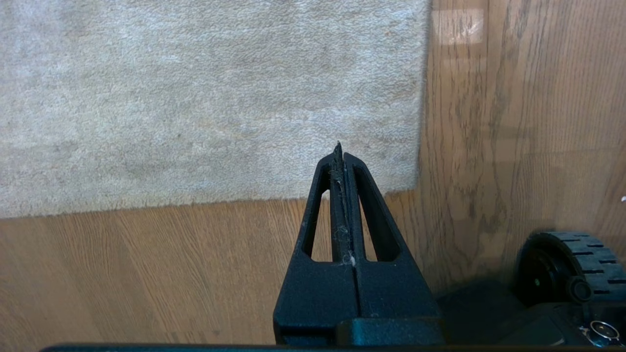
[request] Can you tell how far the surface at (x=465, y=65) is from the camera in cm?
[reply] approximately 41.0 cm
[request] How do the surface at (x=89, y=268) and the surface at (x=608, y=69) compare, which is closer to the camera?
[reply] the surface at (x=608, y=69)
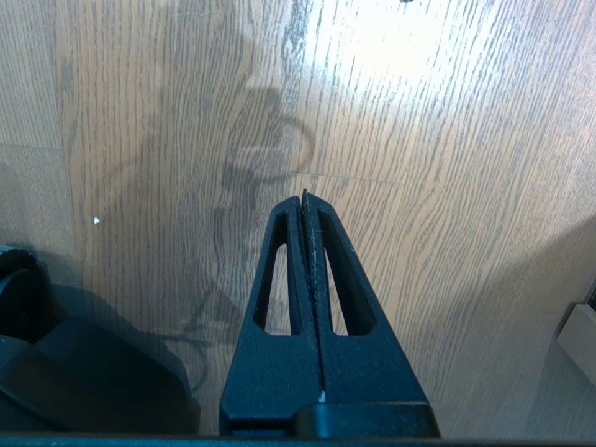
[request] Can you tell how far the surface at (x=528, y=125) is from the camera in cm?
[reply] approximately 41.7 cm
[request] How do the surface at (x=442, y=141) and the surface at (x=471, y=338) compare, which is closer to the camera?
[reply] the surface at (x=442, y=141)
